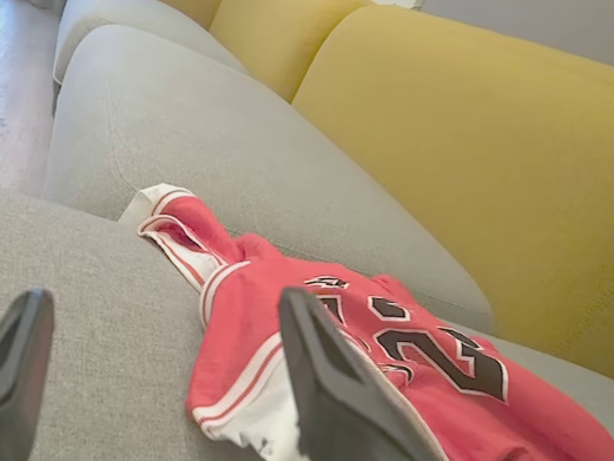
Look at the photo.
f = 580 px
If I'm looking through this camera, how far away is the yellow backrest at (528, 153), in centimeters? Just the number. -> 93.7
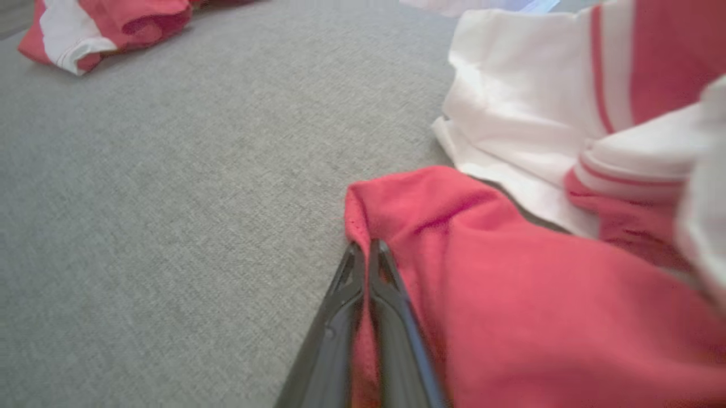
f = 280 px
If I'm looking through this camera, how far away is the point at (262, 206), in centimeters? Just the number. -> 11.5
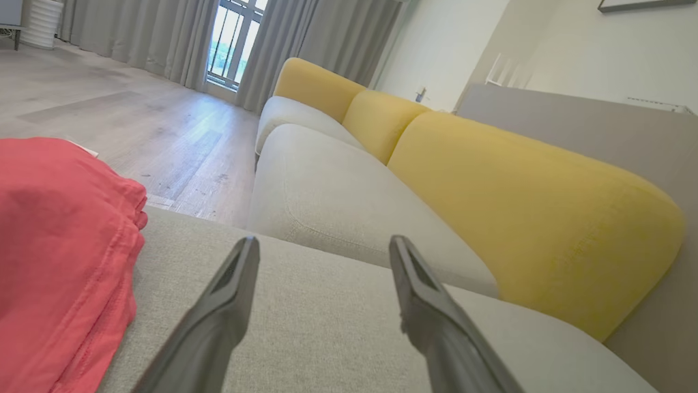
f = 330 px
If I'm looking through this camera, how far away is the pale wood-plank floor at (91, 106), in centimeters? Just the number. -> 167.8
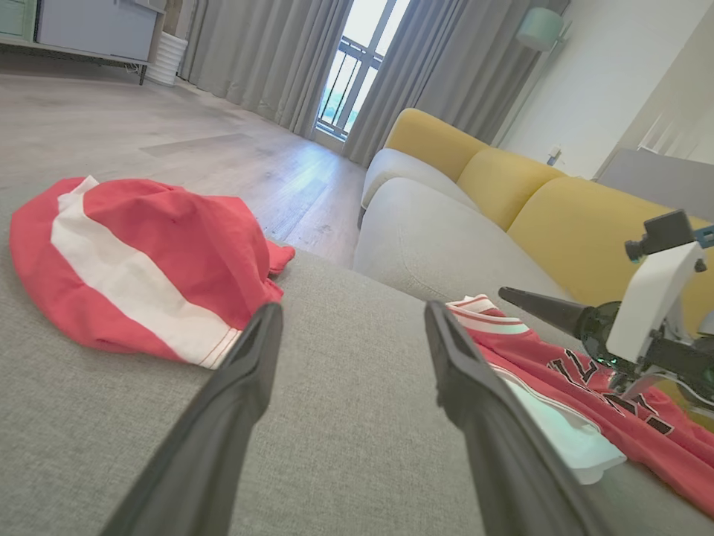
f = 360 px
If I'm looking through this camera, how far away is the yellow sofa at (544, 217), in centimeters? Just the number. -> 143.0
